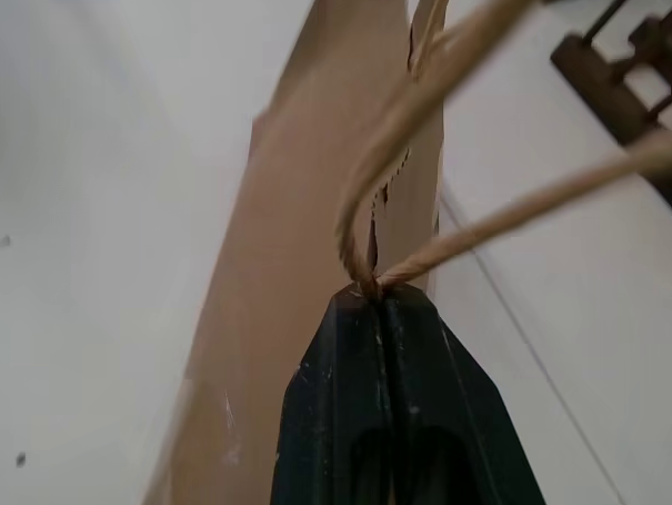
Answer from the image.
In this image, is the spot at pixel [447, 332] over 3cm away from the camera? yes
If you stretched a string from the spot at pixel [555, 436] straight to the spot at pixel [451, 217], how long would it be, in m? I'd say 0.133m.
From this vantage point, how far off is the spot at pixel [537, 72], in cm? Somewhere near 36.0cm.
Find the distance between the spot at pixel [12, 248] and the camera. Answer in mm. Around 199mm.
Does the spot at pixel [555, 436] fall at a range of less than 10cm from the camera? no
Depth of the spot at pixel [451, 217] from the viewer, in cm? It's roughly 26.7cm from the lens.
